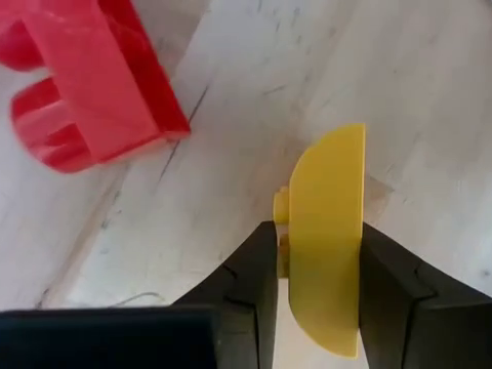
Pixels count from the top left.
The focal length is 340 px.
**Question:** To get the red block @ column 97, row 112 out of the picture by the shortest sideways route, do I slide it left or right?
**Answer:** left

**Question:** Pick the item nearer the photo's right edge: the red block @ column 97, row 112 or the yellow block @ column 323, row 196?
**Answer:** the yellow block

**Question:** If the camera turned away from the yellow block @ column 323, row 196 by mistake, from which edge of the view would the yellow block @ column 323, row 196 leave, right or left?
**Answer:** right

